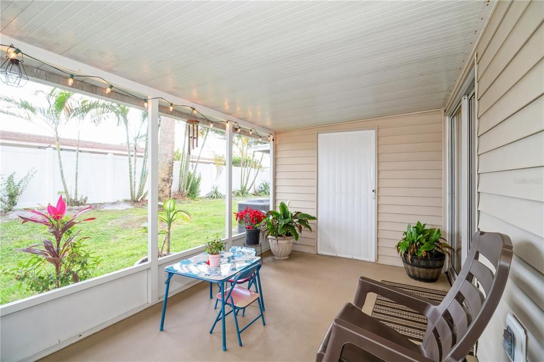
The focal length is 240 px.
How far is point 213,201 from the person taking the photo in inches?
172

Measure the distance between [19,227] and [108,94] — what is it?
4.95 feet

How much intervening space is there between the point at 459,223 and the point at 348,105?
2.09 m

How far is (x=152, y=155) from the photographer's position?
2.75 m

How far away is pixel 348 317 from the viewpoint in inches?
60.0

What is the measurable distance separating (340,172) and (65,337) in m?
4.20

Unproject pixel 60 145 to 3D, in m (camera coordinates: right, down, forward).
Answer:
(-2.11, -0.36, 2.43)

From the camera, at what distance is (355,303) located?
1.69 m

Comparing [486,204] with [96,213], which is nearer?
[486,204]

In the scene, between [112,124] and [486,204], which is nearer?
[486,204]

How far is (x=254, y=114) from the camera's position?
3986 millimetres

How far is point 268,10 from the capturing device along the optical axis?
153 centimetres

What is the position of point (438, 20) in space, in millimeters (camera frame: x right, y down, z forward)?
(1127, -1088, 1652)

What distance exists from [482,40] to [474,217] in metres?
1.57

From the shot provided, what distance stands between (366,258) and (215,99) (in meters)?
3.60

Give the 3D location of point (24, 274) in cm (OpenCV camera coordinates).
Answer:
(-213, 81, 210)

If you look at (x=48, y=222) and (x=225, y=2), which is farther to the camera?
(x=48, y=222)

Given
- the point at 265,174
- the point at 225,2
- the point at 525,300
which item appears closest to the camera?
the point at 525,300

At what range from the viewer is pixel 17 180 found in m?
2.11

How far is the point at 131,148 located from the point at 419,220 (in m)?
4.39

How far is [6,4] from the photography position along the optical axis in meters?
1.46

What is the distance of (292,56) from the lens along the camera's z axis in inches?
83.2

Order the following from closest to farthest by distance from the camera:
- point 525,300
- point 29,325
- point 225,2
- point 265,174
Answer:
point 525,300 < point 225,2 < point 29,325 < point 265,174
